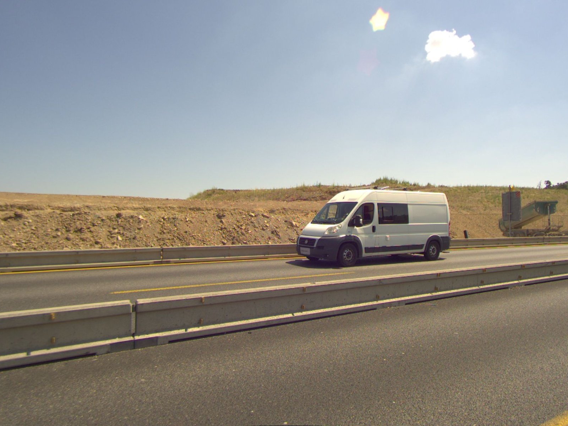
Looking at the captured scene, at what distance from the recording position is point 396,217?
14420 mm

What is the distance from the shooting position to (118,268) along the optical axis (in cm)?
944

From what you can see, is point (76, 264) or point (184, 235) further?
point (184, 235)

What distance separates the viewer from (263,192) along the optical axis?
62665 millimetres

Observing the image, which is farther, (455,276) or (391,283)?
(455,276)

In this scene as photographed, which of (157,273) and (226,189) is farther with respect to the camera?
(226,189)

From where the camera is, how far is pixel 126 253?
10.5m

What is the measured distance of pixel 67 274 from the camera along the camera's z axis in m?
8.19

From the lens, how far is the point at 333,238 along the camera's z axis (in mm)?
11013

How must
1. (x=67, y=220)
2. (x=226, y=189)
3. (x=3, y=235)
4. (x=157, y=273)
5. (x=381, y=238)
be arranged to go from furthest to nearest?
(x=226, y=189)
(x=67, y=220)
(x=3, y=235)
(x=381, y=238)
(x=157, y=273)

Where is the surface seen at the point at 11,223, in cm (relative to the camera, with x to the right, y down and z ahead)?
(-1094, 39, 1424)

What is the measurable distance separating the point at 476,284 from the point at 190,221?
13.1 m

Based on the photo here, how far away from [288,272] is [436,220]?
6.93 metres

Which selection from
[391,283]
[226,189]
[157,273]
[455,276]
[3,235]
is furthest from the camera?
[226,189]

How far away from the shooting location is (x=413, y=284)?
20.7ft

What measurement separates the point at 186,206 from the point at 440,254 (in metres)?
31.9

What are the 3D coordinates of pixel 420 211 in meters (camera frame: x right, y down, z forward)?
(4.95, -0.07, 12.55)

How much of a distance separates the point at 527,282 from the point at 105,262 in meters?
10.9

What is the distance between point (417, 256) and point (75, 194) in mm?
34758

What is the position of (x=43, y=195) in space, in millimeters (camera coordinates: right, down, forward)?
(-23151, -1614, 34036)

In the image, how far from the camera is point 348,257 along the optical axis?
484 inches

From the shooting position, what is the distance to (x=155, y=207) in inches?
1500

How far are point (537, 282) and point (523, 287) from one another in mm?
793
